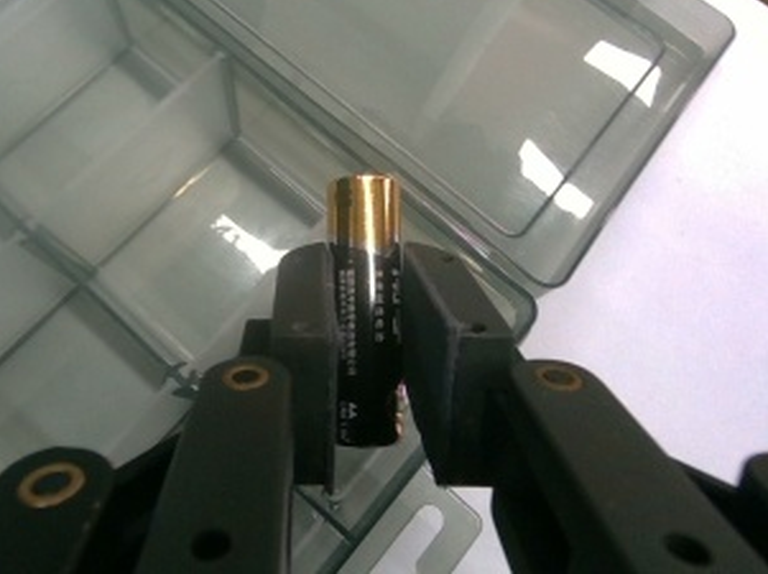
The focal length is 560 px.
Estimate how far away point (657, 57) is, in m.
0.191
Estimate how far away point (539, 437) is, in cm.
6.0
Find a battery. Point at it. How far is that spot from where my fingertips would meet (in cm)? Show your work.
Where the fingertips would meet: pixel (356, 299), depth ~ 11.2 cm
Battery: pixel (363, 195), depth ~ 9.5 cm
Forward = object depth - fingertip depth = 9.5 - 11.2 = -1.7 cm
Right of the fingertips ~ 0.0 cm
Down from the fingertips ~ -1.9 cm
Total distance = sqrt(forward**2 + right**2 + down**2) = sqrt((-1.7)**2 + 0.0**2 + (-1.9)**2) = 2.5 cm
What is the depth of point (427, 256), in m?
0.097
